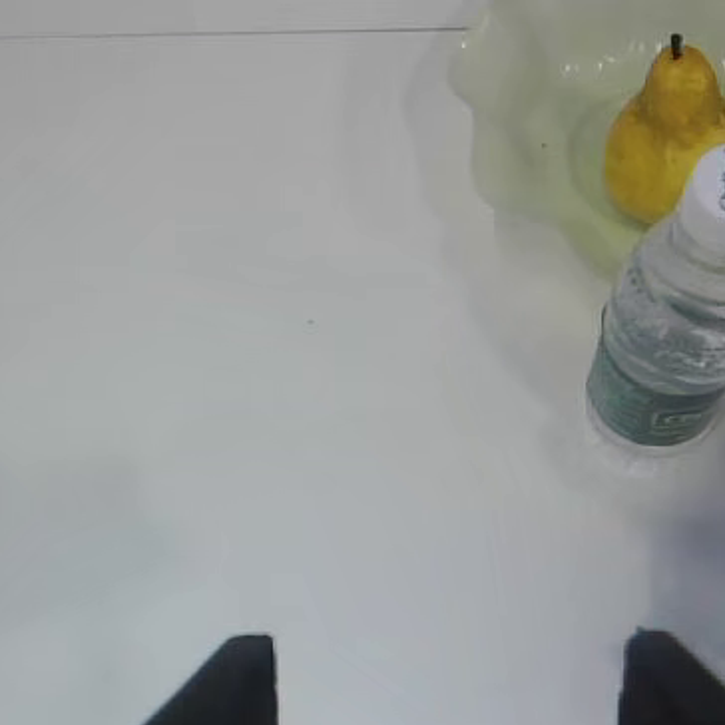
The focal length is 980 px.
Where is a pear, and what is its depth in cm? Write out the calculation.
Location: (680, 118)
Endpoints: (606, 177), (717, 86)
Size in pixels = sqrt((717 - 606)^2 + (177 - 86)^2) = 144 px
Physical size: about 6.7 cm
Depth = focal length * physical size / size in pixels = 980 * 6.7 / 144 = 45.6 cm
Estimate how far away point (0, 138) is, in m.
0.549
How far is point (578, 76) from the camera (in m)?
0.540
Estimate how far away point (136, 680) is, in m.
0.432
